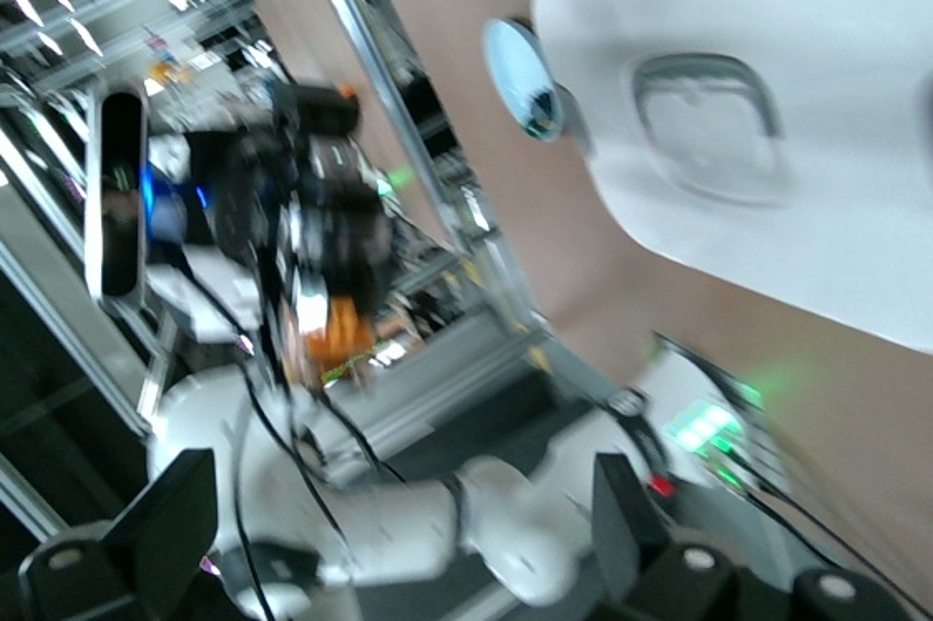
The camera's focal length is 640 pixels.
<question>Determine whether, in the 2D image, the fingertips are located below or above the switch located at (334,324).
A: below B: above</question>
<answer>A: below</answer>
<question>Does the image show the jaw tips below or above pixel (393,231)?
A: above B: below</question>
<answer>B: below</answer>
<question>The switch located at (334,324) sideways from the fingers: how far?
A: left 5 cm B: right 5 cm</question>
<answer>A: left 5 cm</answer>
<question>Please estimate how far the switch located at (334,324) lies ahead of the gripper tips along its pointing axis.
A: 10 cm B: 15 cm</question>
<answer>B: 15 cm</answer>
